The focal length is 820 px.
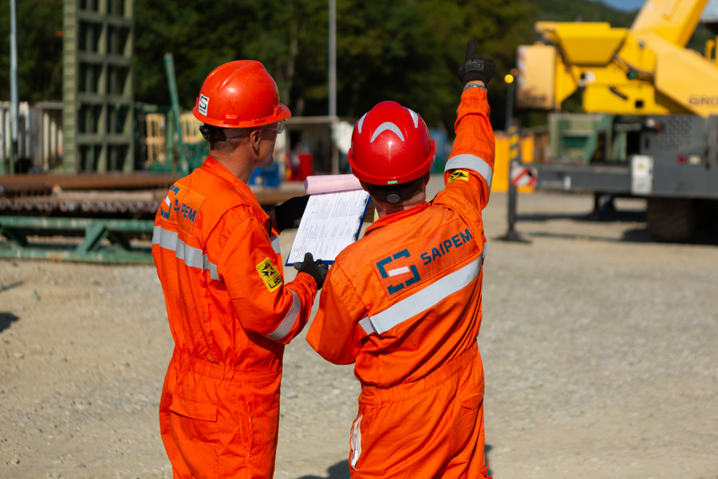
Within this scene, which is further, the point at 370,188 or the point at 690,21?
the point at 690,21

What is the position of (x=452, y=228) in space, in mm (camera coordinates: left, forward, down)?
(-285, 2486, -33)

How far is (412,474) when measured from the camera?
2.49 m

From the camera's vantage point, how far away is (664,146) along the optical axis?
495 inches

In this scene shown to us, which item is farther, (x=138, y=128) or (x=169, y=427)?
(x=138, y=128)

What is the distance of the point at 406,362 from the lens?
2.45 metres

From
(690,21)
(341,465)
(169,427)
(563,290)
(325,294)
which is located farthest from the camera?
(690,21)

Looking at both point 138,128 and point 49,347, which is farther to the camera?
point 138,128

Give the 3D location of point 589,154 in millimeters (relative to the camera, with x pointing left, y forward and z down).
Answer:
(-4677, 16547, -1720)

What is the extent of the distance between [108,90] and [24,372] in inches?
346

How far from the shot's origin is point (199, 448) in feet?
8.70

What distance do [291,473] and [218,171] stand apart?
225 centimetres

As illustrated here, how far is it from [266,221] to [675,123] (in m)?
11.3

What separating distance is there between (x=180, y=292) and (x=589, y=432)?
330cm

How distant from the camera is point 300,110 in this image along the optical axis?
158 feet

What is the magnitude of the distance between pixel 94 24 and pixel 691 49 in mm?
10253

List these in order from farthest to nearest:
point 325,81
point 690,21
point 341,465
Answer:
point 325,81 → point 690,21 → point 341,465

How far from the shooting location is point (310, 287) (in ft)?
8.86

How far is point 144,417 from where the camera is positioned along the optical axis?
5207 mm

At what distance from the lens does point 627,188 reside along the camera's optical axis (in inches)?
501

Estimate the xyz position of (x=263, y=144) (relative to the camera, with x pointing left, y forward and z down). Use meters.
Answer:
(0.33, 2.80, -0.33)

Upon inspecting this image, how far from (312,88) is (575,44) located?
35.3m

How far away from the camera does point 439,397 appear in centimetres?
248
